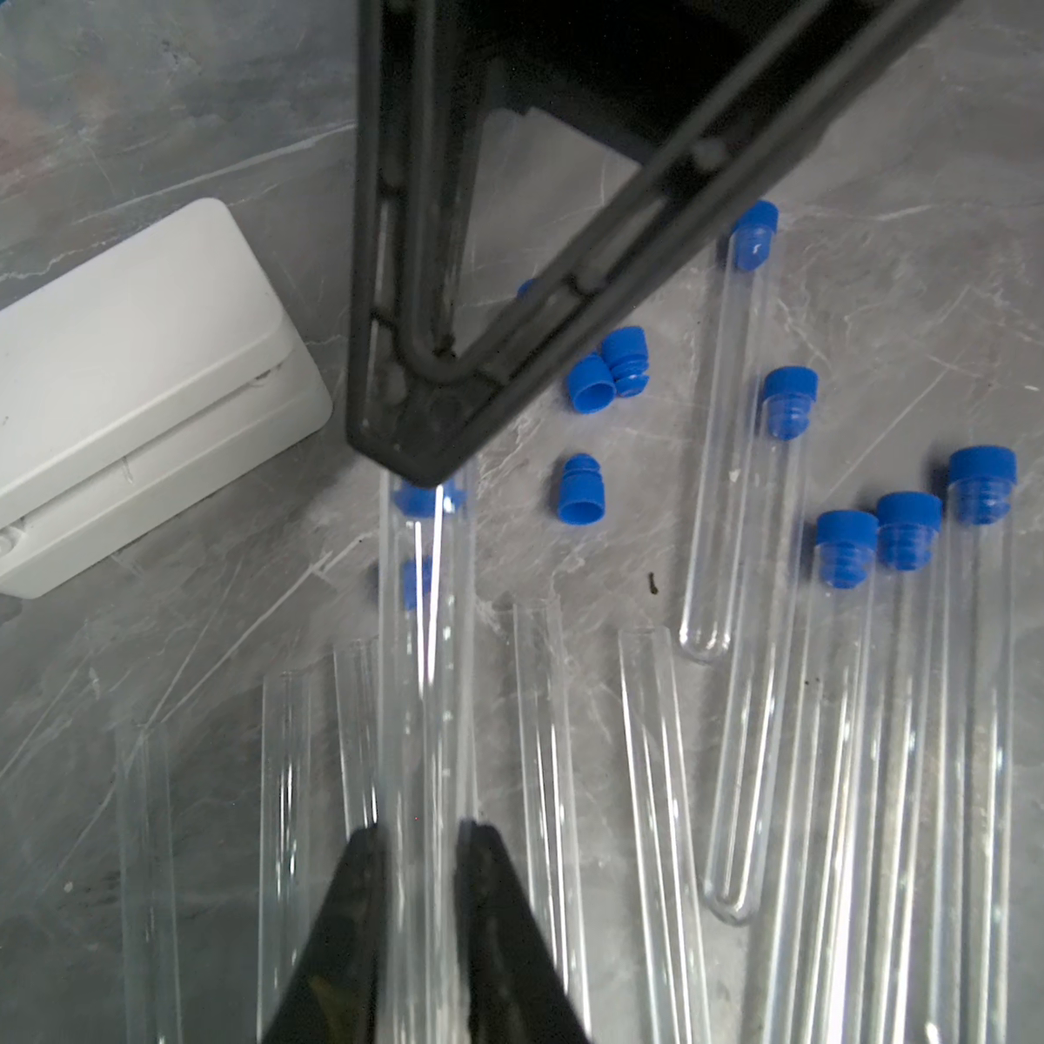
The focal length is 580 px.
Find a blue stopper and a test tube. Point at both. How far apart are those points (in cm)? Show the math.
Blue stopper: at (581, 505), depth ≈ 20.3 cm
Test tube: at (750, 741), depth ≈ 17.6 cm
Gap across the image ≈ 8.1 cm
Depth gap = 20.3 − 17.6 = 2.7 cm
Distance = √(gap across the image² + depth gap²) = √(8.1² + 2.7²) = 8.5 cm
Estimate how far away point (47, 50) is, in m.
0.333
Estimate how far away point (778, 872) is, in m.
0.164
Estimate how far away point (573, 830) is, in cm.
17.4
